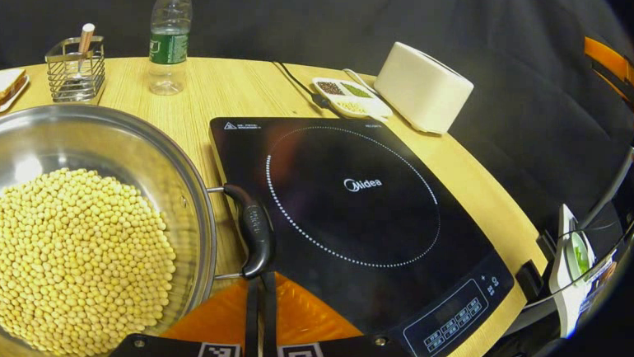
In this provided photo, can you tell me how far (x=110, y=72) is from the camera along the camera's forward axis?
1.155ft

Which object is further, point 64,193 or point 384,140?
point 384,140

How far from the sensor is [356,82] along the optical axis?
0.664 meters

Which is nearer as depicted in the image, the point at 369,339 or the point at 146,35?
the point at 369,339

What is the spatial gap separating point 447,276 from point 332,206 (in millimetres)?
140

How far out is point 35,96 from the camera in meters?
0.225

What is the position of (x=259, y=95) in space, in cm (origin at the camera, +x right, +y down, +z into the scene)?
(-10.2, -17.4, 45.5)

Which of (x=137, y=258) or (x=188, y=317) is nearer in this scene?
(x=188, y=317)

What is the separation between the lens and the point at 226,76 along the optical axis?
476 mm

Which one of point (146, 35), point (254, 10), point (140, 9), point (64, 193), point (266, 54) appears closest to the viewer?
point (64, 193)

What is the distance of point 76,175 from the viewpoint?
172 mm

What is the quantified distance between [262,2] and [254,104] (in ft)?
1.211

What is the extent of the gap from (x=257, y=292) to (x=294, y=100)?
0.431 metres

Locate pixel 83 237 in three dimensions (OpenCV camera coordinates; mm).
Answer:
(-181, 62, 145)

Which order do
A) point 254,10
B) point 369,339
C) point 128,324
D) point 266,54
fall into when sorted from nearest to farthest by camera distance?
point 369,339 → point 128,324 → point 254,10 → point 266,54

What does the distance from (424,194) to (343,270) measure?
6.38 inches

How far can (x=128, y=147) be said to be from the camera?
18.6 centimetres

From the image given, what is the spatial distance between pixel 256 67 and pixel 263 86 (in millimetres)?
115

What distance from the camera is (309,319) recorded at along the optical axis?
0.319ft

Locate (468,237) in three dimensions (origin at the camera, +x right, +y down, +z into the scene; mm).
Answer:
(181, 81, 265)

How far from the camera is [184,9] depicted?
27.2cm

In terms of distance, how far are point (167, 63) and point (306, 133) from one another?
0.829 feet

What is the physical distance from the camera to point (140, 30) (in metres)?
0.431
